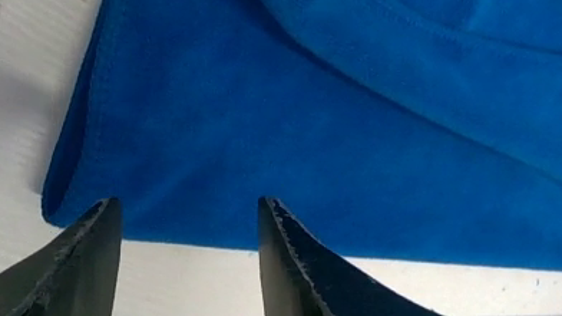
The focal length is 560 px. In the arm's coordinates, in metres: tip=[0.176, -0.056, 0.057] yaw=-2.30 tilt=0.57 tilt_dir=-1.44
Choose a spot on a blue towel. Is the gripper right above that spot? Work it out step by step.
Blue towel: pixel (324, 38)
Where the gripper would land: (139, 128)
Gap right in the image: about 0.069 m
Gap up in the image: about 0.025 m
Image right, in the arm's axes = (cos(yaw), sin(yaw)) = (cos(-2.30), sin(-2.30)) = (-0.666, -0.746)
Image up, in the arm's axes = (-sin(yaw), cos(yaw)) = (0.746, -0.666)
Move = gap right * image right + gap up * image up = 0.069 * (-0.666, -0.746) + 0.025 * (0.746, -0.666) = (-0.027, -0.068) m
New position = tip + move = (0.176, -0.056) + (-0.027, -0.068) = (0.149, -0.124) m
Distance to move = sqrt((-0.027)^2 + (-0.068)^2) = 0.073 m
Lined up (within 0.02 m)? 0.073 >= 0.02, so no
